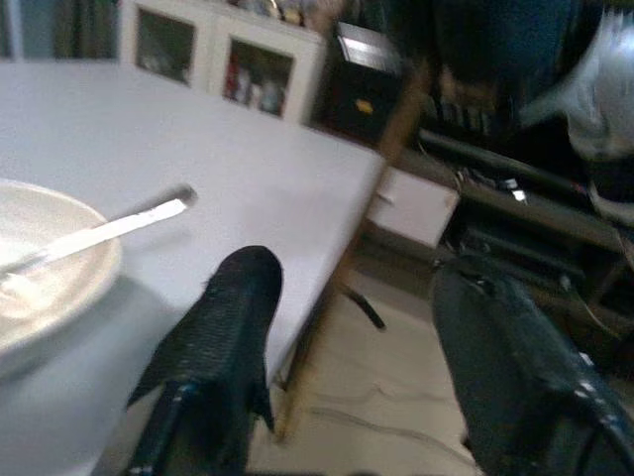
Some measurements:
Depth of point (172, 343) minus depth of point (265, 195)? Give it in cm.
-44.5 cm
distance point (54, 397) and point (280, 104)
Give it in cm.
109.0 cm
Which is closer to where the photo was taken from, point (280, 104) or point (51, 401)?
point (51, 401)
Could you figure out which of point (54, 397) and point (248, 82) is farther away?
point (248, 82)
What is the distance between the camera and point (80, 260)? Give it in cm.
25.2 cm
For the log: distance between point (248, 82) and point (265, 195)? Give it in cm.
80.7 cm
